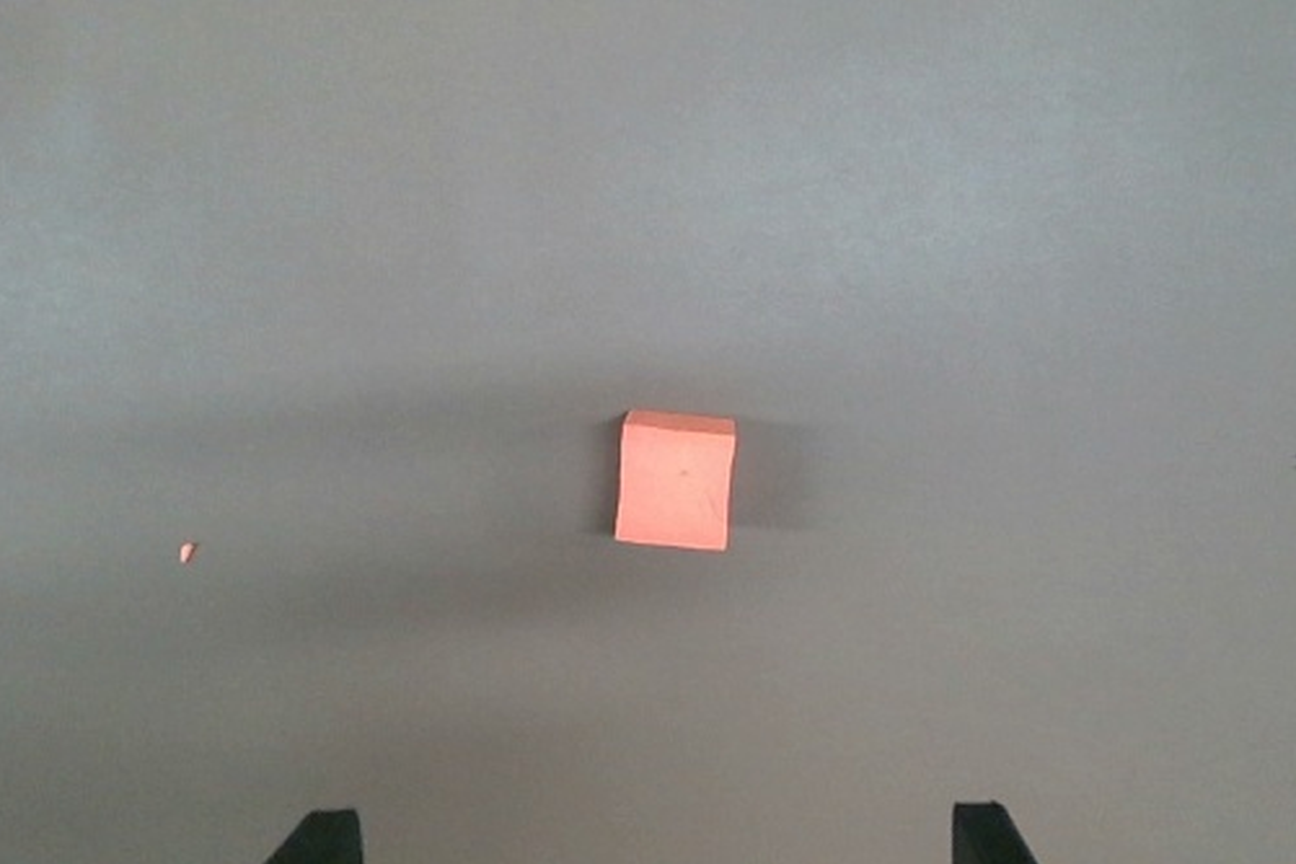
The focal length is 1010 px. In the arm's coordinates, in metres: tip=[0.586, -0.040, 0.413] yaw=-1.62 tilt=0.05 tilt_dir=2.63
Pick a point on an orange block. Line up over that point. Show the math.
Orange block: pixel (676, 453)
Spot straight below the gripper: (713, 461)
Gap right in the image ≈ -0.019 m
Gap up in the image ≈ 0.004 m
Image right, in the arm's axes = (cos(yaw), sin(yaw)) = (cos(-1.62), sin(-1.62)) = (-0.049, -0.999)
Image up, in the arm's axes = (-sin(yaw), cos(yaw)) = (0.999, -0.049)
Move = gap right × image right + gap up × image up = -0.019 × (-0.049, -0.999) + 0.004 × (0.999, -0.049) = (0.005, 0.019) m
Target = tip + move = (0.586, -0.040) + (0.005, 0.019) = (0.591, -0.021) m
Length of the move = √(0.005² + 0.019²) = 0.01965 m
Lined up before the move (within 0.02 m)? 0.01965 < 0.02, so yes
